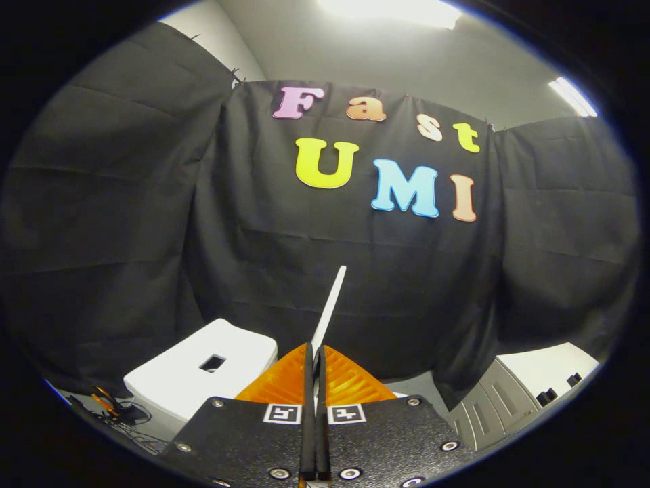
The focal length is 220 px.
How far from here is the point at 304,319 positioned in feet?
3.512

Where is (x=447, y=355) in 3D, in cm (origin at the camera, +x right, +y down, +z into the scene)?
(79.2, 80.5, 109.3)

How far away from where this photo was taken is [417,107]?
3.734 ft

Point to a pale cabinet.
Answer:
[541, 383]

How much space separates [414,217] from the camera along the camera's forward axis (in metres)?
1.072

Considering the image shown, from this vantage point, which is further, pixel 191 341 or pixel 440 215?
pixel 440 215

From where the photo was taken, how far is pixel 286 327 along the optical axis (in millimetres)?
1076

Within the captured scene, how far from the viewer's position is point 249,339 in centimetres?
46.9

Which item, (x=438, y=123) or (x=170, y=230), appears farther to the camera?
(x=438, y=123)

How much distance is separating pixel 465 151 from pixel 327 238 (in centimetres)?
110.7

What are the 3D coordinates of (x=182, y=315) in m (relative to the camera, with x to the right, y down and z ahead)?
(-0.749, 0.423, 0.936)

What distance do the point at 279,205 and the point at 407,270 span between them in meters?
0.744

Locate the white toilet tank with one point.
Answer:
(199, 373)

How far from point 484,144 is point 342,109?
1.019 meters

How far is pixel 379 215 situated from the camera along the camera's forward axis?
1075 mm

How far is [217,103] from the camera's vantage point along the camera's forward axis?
3.311 feet

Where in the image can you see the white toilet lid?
[331, 305]

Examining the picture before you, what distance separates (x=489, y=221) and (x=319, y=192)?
1012 mm

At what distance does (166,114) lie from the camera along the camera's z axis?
680 millimetres
